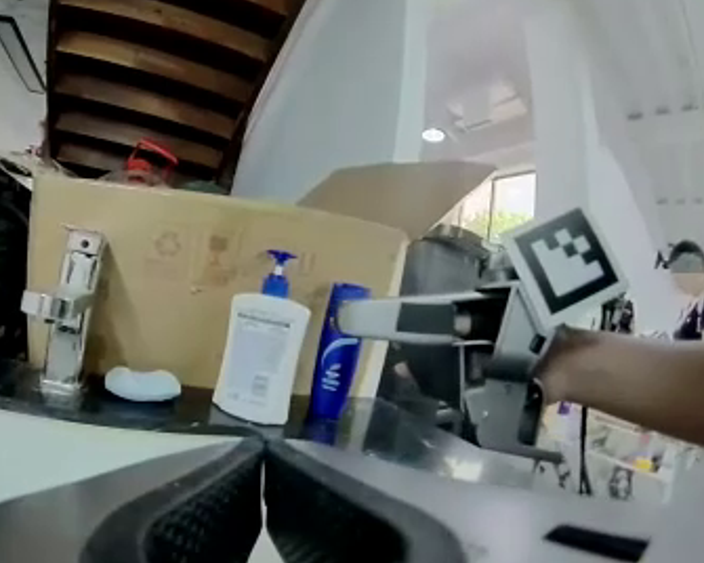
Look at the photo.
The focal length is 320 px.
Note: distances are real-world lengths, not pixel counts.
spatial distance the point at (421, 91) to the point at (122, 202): 915 millimetres
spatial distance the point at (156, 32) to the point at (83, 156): 1114 millimetres
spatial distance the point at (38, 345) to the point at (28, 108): 3600 millimetres
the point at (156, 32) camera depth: 1225 millimetres
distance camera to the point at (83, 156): 1669 millimetres
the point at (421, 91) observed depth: 906 millimetres
